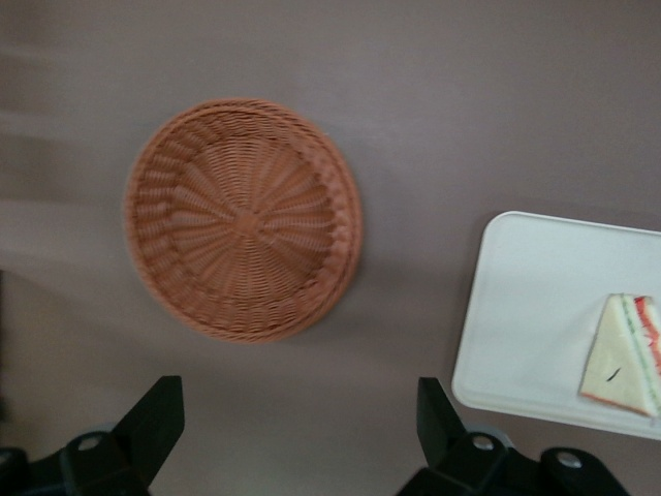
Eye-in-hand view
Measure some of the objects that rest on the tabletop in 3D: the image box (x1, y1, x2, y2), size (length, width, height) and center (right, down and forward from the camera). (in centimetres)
brown wicker basket: [125, 99, 363, 343], [28.2, 28.1, 6.0], [-10.6, -3.0, 50.3] cm

